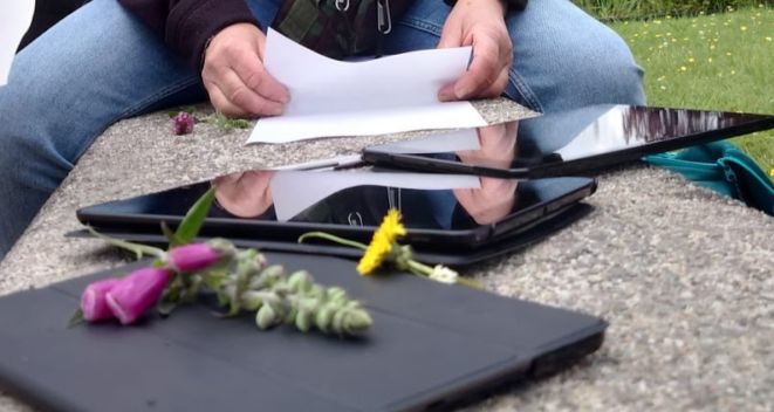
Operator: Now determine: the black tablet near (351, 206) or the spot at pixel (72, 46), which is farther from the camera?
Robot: The spot at pixel (72, 46).
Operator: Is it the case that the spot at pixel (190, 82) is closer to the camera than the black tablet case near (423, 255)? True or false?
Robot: False.
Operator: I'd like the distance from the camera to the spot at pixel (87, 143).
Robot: 4.3ft.
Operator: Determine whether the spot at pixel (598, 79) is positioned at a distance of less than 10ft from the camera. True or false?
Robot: True.
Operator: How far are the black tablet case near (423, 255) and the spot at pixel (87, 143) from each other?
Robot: 1.6ft.
